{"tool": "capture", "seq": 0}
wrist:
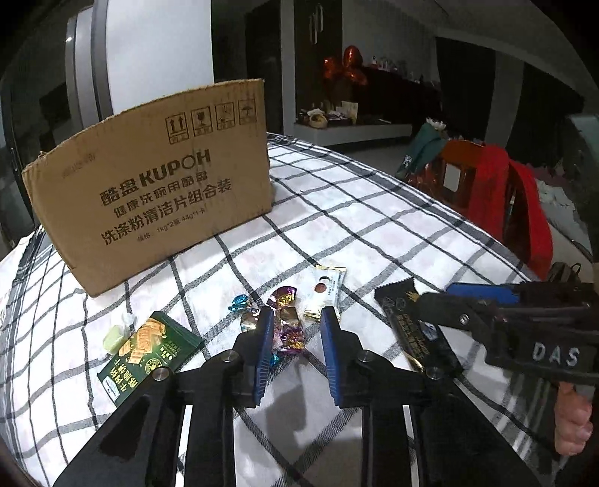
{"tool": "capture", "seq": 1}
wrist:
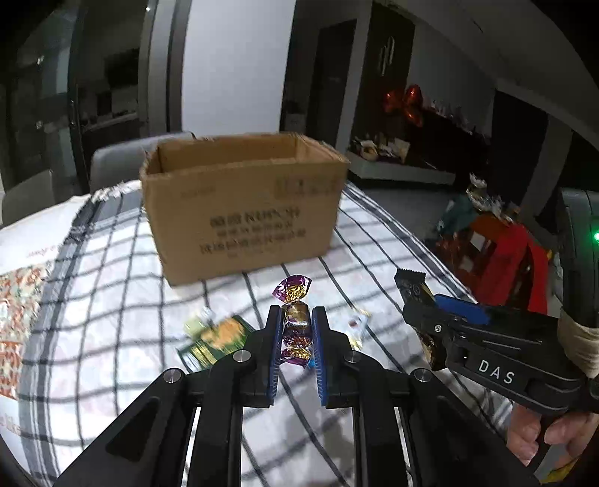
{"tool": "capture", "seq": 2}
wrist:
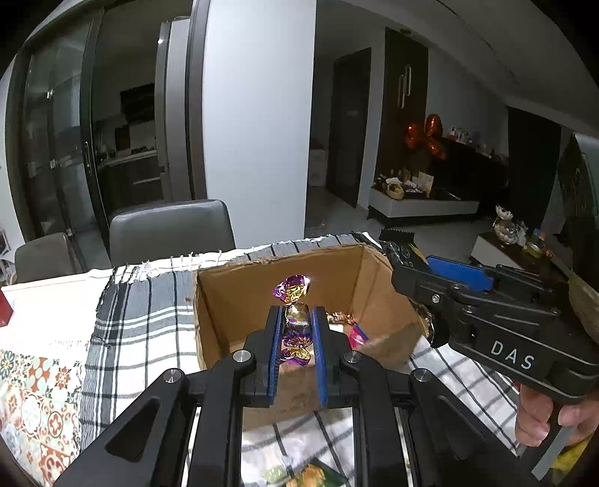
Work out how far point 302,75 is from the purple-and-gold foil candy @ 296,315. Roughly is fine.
1.34 m.

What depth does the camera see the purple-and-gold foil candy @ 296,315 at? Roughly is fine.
0.12 m.

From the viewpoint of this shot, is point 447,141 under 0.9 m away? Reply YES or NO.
NO.

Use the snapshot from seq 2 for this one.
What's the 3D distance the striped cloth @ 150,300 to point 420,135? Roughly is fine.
2.79 m.

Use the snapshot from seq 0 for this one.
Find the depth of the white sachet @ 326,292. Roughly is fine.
0.17 m.

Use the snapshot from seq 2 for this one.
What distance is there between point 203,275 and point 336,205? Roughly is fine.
2.83 m.

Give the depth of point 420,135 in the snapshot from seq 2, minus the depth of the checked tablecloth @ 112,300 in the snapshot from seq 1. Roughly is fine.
1.84 m.

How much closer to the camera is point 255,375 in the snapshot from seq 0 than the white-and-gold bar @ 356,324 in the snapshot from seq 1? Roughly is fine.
0.18 m.

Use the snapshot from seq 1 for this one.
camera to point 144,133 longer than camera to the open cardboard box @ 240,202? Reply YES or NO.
YES.

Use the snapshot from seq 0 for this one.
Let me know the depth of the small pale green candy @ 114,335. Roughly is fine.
0.14 m.

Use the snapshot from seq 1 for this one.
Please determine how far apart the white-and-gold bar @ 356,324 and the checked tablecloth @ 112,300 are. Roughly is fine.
0.32 m.

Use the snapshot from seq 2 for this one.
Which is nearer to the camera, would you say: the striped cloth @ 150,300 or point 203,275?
Point 203,275.

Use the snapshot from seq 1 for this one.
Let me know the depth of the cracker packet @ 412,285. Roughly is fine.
0.17 m.

